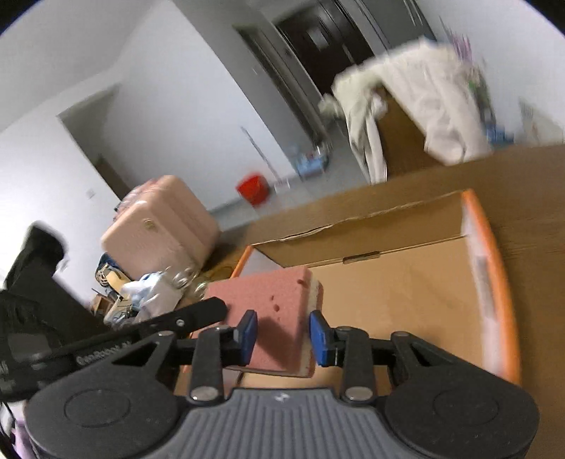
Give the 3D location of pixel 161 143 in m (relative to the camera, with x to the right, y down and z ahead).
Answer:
(-1.610, -1.472, 2.966)

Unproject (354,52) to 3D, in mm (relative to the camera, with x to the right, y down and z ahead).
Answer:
(1125, -3246, 3171)

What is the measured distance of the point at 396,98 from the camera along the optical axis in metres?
0.737

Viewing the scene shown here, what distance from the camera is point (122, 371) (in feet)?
0.189

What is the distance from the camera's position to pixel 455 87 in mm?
583

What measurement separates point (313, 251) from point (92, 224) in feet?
8.733

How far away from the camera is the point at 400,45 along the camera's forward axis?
175.9 centimetres

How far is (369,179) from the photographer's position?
39.75 inches

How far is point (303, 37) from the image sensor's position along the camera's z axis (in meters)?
3.197

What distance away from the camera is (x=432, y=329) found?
22.7 cm

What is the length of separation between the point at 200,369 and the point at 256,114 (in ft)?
9.116

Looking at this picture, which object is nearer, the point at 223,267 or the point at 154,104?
the point at 223,267

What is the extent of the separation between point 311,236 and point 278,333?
241 mm

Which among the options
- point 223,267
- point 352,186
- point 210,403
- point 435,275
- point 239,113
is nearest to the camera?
point 210,403

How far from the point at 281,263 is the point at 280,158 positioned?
2.527 meters

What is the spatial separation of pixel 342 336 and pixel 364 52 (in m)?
4.616

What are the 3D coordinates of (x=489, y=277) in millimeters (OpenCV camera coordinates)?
(176, 19, 174)

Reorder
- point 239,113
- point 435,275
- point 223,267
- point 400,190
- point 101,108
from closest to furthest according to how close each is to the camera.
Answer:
point 435,275, point 400,190, point 223,267, point 239,113, point 101,108

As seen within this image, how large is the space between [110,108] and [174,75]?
4.389ft

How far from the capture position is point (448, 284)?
9.83 inches

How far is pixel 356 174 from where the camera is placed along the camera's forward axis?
7.380ft

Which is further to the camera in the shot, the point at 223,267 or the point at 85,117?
the point at 85,117

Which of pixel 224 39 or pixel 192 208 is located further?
pixel 224 39
